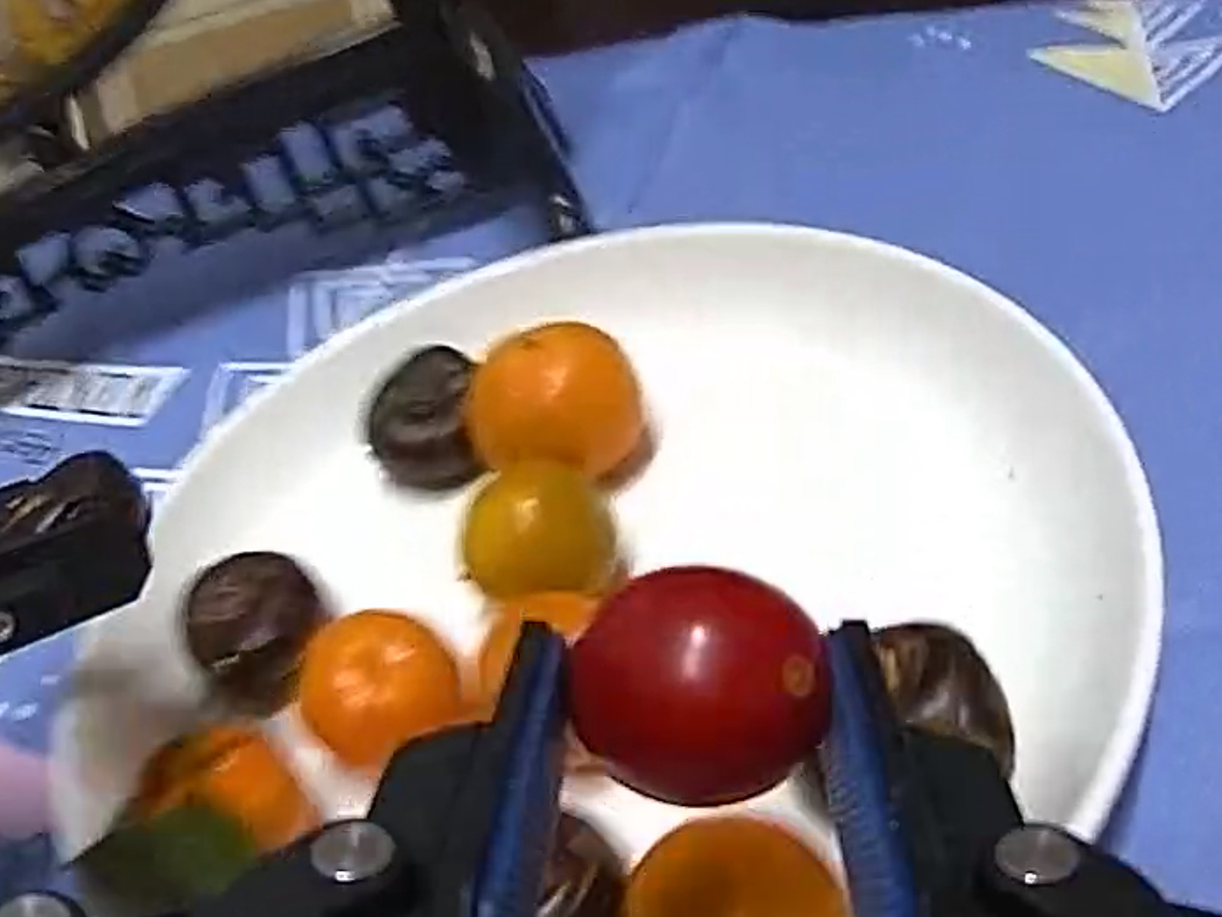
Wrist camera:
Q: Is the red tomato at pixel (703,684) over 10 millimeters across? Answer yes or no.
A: Yes.
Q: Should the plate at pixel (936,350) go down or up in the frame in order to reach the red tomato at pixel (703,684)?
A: Down.
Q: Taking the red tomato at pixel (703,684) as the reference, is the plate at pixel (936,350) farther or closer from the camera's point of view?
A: Farther.
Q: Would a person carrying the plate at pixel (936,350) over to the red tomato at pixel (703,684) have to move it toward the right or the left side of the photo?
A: Left.
